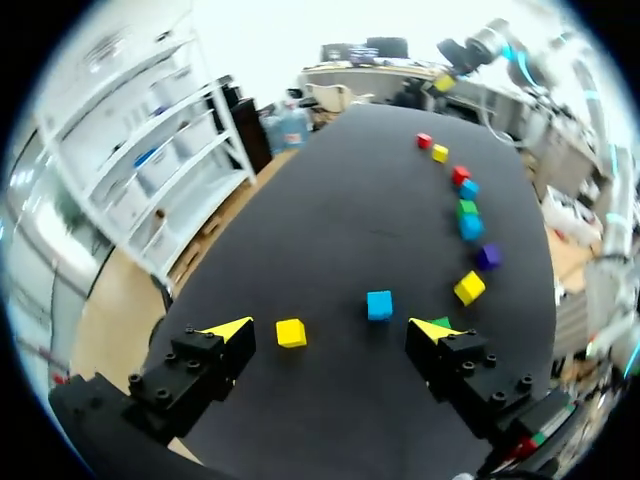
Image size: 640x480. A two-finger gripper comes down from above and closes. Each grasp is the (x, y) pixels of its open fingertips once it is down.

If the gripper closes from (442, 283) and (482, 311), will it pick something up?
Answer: Yes

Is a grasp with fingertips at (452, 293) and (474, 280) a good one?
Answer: Yes

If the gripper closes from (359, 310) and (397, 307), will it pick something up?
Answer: Yes

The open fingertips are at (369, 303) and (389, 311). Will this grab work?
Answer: No

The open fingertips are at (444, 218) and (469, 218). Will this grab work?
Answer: No

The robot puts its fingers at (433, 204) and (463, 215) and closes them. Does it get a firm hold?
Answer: No

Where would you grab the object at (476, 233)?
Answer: [[456, 206], [476, 240]]

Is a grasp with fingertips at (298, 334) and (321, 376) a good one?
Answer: No

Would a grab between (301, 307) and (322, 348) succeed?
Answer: No

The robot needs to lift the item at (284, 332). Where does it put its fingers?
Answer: [[276, 338], [312, 331]]

